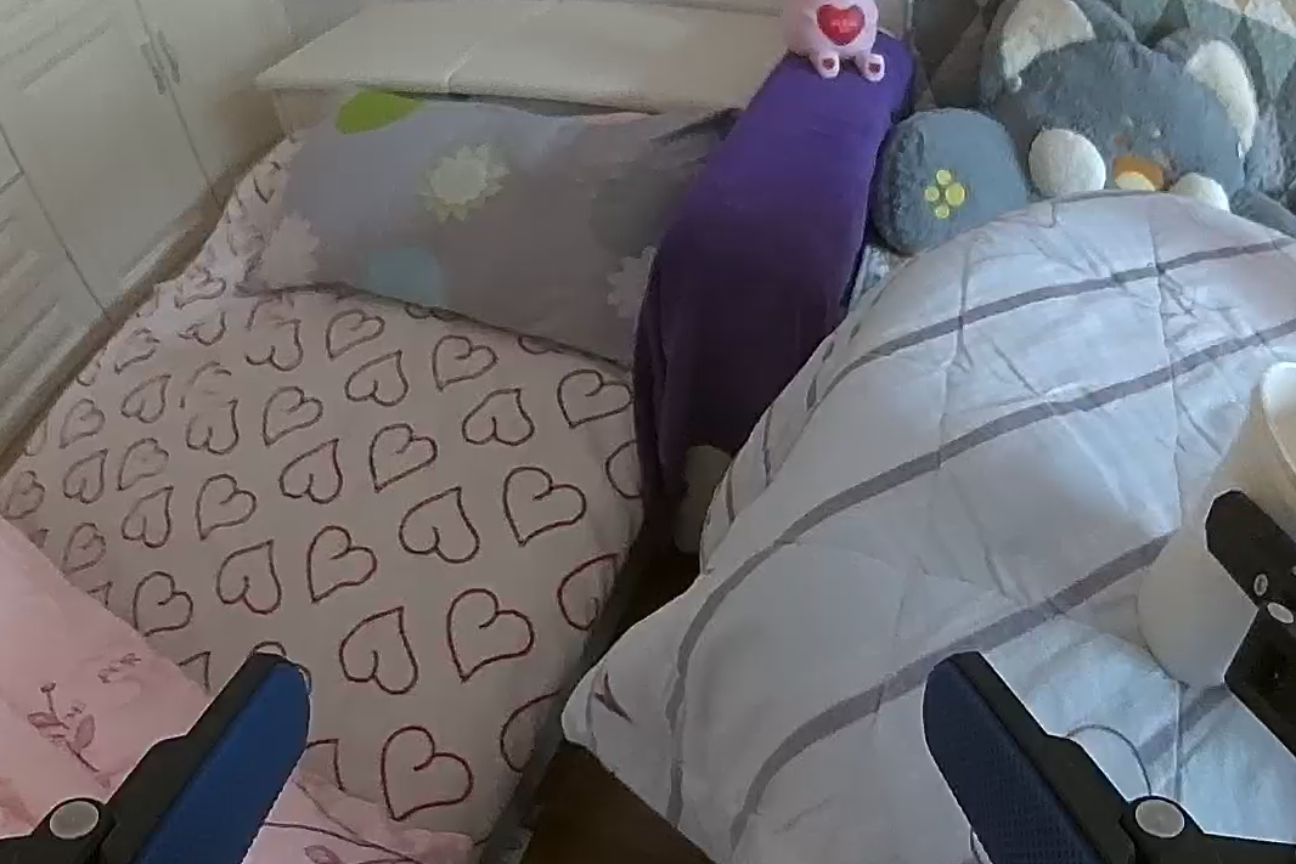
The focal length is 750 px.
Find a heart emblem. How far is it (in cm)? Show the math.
Position in the image: (482, 634)
Edges: (449, 643), (520, 611)
Apparent size = sqrt((520 - 449)**2 + (643 - 611)**2) = 78 px
Actual size ~ 7.5 cm
Distance = focal length * actual size / apparent size = 750 * 7.5 / 78 = 72.1 cm
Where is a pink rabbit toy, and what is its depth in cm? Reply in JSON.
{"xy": [833, 10], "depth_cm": 70.9}
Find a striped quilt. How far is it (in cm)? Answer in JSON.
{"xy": [981, 464], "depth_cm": 24.4}
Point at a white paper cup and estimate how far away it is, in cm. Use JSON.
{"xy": [1190, 613], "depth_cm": 17.5}
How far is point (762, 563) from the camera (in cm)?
25.5
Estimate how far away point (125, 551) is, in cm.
77.3
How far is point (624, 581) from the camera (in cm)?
77.2
